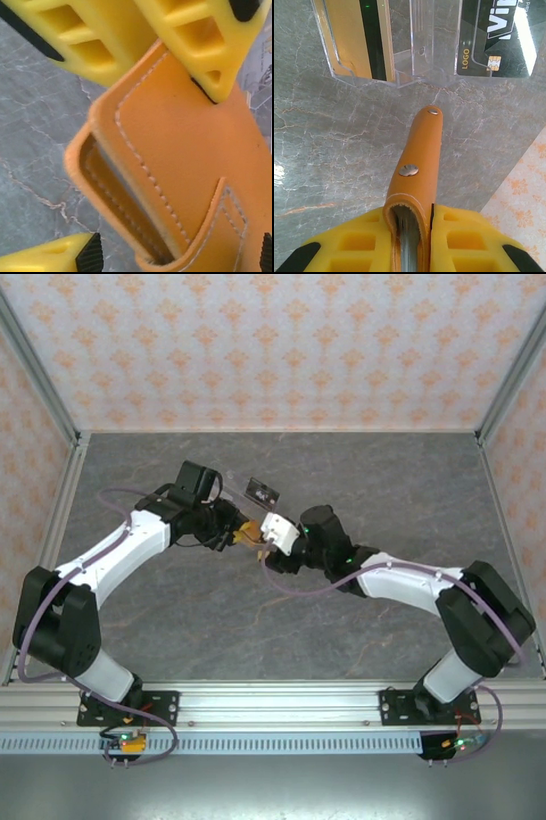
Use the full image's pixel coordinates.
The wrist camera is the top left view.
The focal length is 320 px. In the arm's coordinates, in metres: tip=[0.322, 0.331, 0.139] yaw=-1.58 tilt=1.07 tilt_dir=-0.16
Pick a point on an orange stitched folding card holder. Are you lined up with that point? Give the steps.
Orange stitched folding card holder: pixel (186, 180)
Spot straight below the gripper: (182, 247)
Offset right in the picture ≈ -0.005 m
Offset up in the picture ≈ 0.011 m
Picture right, in the arm's axes = (cos(yaw), sin(yaw)) = (cos(-1.58), sin(-1.58)) = (-0.009, -1.000)
Picture up, in the arm's axes = (-sin(yaw), cos(yaw)) = (1.000, -0.009)
Move = offset right × picture right + offset up × picture up = -0.005 × (-0.009, -1.000) + 0.011 × (1.000, -0.009) = (0.011, 0.005) m
Target = tip + move = (0.322, 0.331) + (0.011, 0.005) = (0.333, 0.336) m
Length of the move = √(0.011² + 0.005²) = 0.012 m
Lined up (within 0.02 m)? 0.012 < 0.02, so yes
